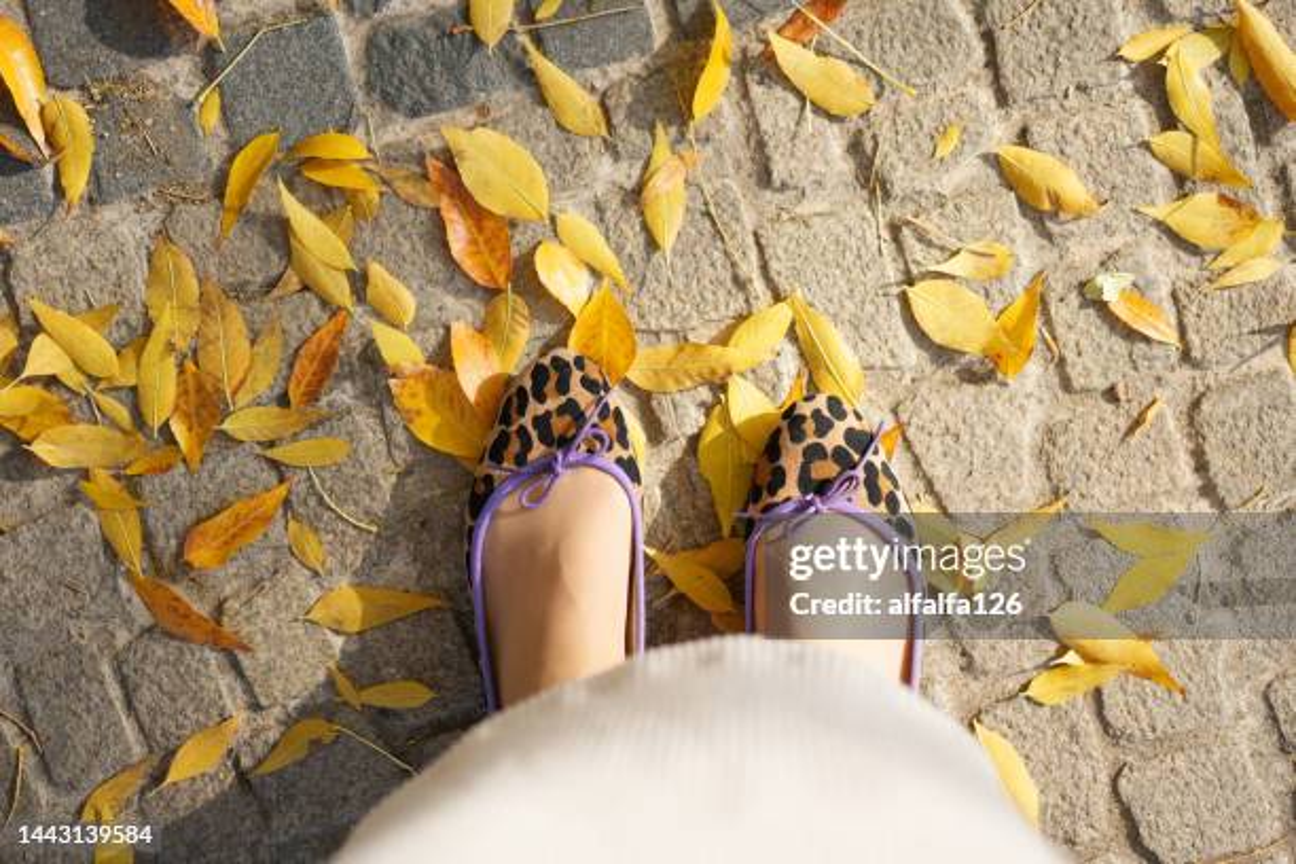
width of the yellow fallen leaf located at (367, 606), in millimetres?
23 mm.
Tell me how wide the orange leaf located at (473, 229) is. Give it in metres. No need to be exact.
0.03 m.
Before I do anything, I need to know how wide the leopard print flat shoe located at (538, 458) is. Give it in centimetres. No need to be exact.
8 cm.
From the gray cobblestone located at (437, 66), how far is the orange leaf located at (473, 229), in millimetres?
88 mm.
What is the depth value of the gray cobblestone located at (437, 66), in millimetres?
916 mm.
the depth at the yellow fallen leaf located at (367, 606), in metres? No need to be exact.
0.93 m.
